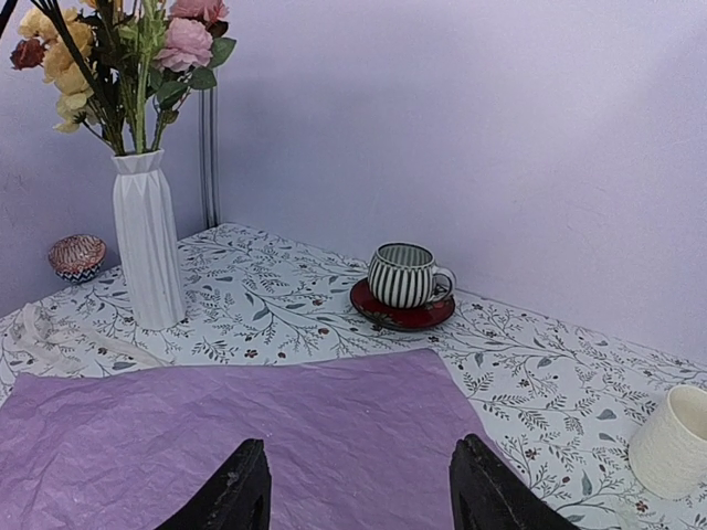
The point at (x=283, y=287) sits 60.5 cm from the camera.
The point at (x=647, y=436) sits 27.5 cm from the camera.
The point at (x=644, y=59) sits 35.4 cm from the camera.
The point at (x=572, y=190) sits 47.8 cm from the camera.
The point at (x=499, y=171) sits 52.7 cm from the camera.
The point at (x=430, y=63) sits 52.0 cm from the camera.
